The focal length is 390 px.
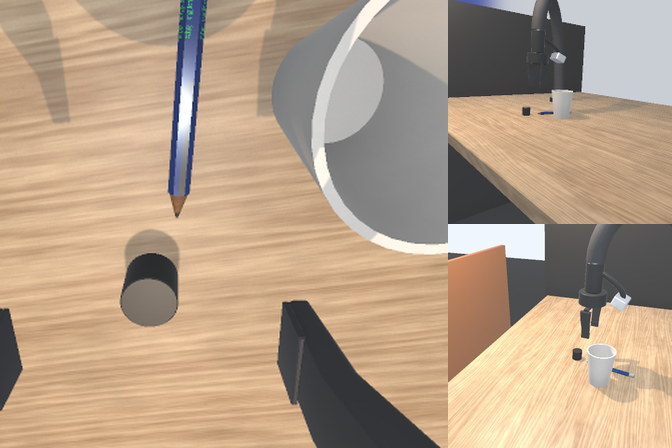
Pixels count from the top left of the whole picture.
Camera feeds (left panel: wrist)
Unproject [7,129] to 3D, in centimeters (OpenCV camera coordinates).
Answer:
(-10.2, -4.5, 17.7)

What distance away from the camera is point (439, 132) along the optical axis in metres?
0.15

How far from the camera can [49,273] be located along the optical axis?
20.7 centimetres

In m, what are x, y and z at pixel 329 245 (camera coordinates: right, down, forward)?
(0.055, 0.012, 0.219)

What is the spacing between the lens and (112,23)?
16.7 cm

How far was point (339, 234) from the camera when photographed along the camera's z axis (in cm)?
21.7

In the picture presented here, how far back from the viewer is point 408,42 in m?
0.16

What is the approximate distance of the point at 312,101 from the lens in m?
0.10

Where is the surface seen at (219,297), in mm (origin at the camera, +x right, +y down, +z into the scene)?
(-3, 42, 224)

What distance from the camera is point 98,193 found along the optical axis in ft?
0.63

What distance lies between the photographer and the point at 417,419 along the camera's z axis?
276 mm

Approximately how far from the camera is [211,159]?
19.4 centimetres
